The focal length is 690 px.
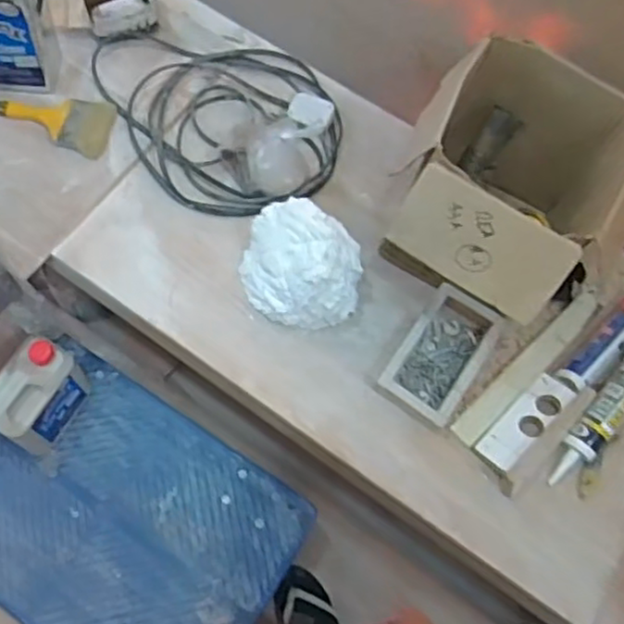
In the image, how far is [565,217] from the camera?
46.14 inches

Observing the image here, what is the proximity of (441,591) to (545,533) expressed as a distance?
0.506 metres

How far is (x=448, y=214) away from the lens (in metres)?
0.931

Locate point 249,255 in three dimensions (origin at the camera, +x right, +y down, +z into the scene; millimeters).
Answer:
(-111, -98, 1150)

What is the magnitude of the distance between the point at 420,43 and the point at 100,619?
120.2 cm

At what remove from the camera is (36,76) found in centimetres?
114.5

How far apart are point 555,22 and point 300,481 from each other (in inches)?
40.09

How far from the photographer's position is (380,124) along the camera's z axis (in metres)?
1.261

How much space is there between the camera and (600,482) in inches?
43.85

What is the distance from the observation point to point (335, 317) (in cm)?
111.4

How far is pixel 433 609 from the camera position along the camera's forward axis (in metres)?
1.523

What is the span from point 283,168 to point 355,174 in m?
0.193

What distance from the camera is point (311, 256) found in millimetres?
1052

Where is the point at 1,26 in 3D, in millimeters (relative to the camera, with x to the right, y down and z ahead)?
(-503, -461, 1047)

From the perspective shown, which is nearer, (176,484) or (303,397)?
(303,397)

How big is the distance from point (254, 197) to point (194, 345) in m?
0.274

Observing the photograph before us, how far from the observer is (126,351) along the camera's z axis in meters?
1.624

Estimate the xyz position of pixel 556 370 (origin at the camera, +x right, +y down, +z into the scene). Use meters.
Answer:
(0.385, 0.091, 1.156)

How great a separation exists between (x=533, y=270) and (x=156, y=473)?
0.841 m
